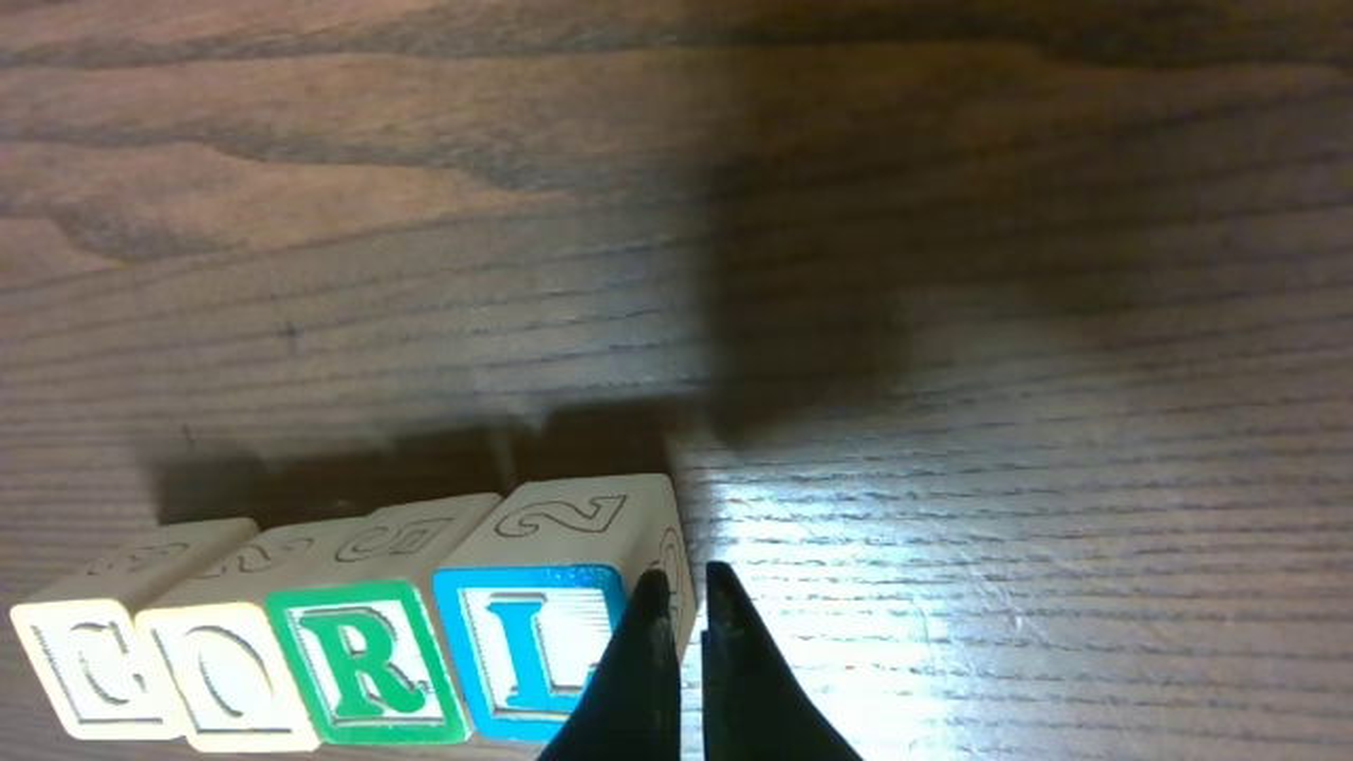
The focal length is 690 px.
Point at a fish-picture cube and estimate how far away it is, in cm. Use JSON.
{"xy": [546, 567], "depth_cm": 9.6}
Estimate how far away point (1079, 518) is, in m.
0.11
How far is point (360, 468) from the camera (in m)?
0.14
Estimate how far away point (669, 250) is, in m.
0.11
